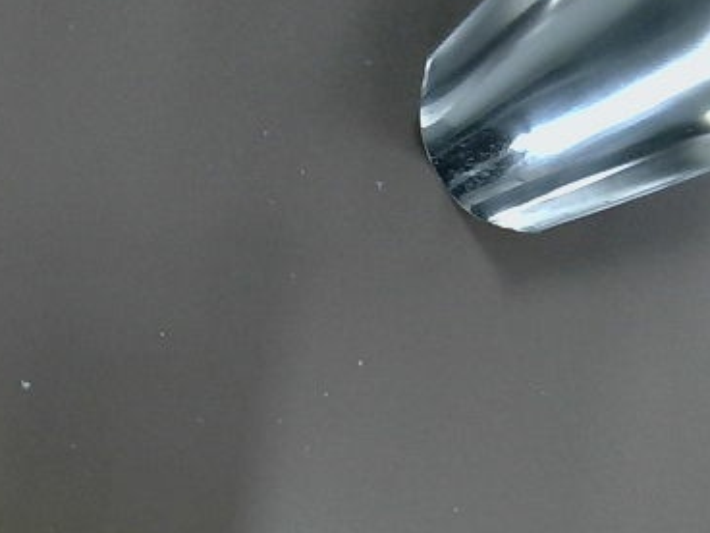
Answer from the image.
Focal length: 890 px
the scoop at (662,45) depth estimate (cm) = 29.8
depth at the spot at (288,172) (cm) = 31.9
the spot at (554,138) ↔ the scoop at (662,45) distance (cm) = 4.5
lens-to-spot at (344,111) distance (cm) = 32.0
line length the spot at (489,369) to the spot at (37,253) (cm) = 16.6
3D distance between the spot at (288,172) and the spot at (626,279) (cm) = 12.5
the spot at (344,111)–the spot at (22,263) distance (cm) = 12.7
